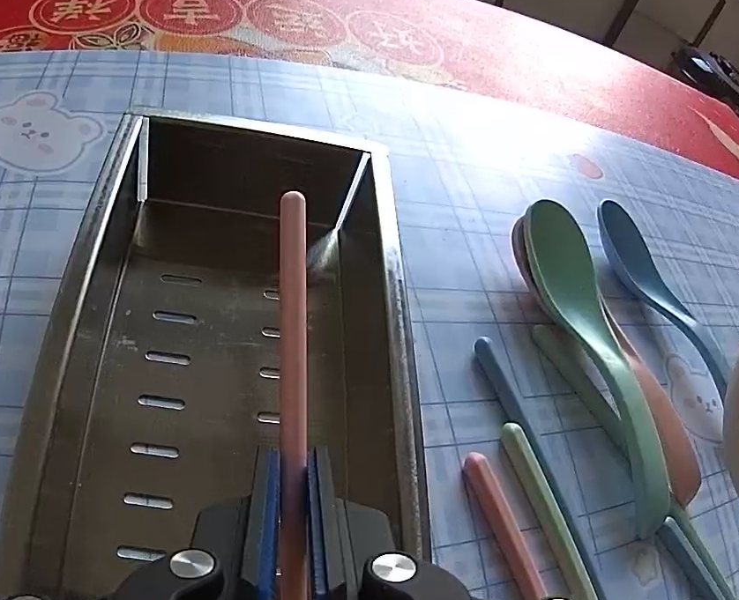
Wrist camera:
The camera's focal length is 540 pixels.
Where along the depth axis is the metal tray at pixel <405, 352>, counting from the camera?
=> 5.8in
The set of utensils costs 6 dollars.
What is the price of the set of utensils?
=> The set of utensils costs 6 dollars.
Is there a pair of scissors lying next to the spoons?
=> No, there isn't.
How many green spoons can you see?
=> There is one green spoon.
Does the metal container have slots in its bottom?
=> Yes, it does.
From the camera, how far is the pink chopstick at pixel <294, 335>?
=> 4.7in
